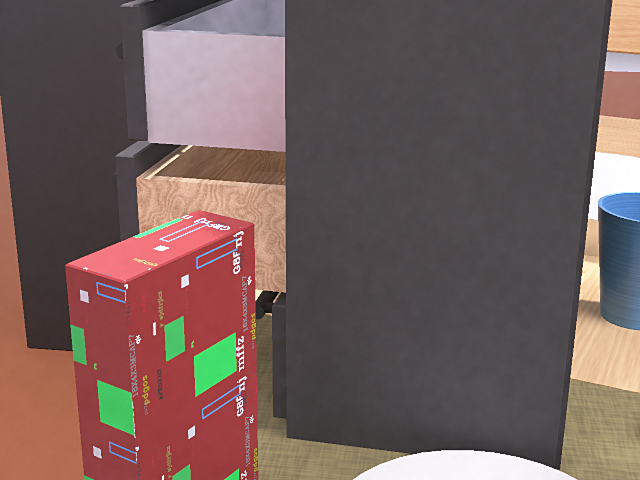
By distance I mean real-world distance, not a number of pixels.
Euclidean the spot at pixel 601,365–the spot at pixel 403,264:
23.6 cm.
the spot at pixel 7,145 depth estimate:
194.5 cm.
sensor-to-spot at pixel 601,365 distance:
72.4 cm.
the spot at pixel 7,145–the spot at pixel 573,221 distance:
161.0 cm.
